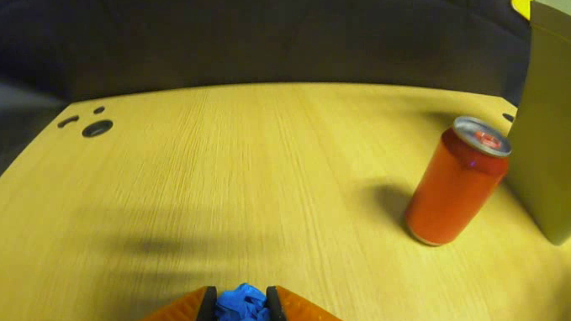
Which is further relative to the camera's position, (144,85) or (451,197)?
(144,85)

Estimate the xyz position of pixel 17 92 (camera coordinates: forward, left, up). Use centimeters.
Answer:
(29.5, 48.4, 15.7)

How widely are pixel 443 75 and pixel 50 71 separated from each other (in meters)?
0.757

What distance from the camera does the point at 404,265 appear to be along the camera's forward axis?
0.665 feet

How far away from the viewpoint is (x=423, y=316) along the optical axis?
0.527 feet

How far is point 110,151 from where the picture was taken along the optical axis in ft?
0.998

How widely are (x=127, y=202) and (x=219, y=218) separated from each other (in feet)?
0.334

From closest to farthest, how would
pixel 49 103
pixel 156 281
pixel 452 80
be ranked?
pixel 156 281 → pixel 49 103 → pixel 452 80

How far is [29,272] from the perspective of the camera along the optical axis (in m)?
0.143

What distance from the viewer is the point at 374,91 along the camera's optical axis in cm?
50.8

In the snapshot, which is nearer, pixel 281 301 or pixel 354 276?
pixel 281 301

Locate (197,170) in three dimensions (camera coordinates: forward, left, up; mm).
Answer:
(287, 98, -12)

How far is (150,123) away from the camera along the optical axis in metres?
0.368

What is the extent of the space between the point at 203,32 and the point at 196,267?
35.8cm

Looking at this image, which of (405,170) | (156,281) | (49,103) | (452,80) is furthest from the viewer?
(452,80)

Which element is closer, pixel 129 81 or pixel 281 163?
pixel 281 163

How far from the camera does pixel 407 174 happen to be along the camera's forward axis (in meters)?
0.306

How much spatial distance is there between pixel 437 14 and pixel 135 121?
55.4cm

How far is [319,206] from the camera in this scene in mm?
257

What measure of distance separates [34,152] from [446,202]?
21.40 inches

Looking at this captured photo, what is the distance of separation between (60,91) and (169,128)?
0.256m

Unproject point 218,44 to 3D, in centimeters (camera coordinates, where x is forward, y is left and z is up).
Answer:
(37.1, 9.6, 20.4)

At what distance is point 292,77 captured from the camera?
45.2 cm
